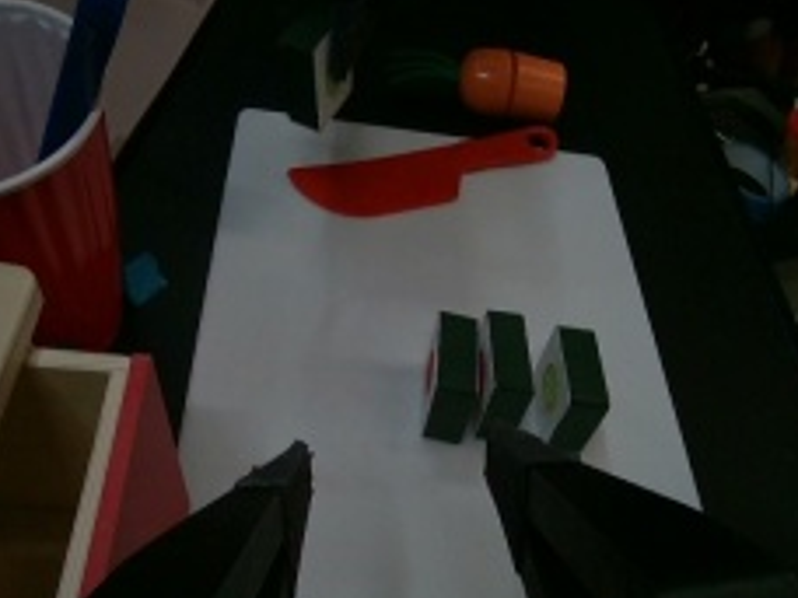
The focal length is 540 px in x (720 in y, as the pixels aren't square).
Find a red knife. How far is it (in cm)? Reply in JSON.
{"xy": [418, 169], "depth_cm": 36.3}
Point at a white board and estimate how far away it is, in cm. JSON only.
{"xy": [330, 319], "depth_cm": 30.1}
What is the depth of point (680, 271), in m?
0.360
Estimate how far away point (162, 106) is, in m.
0.366
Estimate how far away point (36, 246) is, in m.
0.203
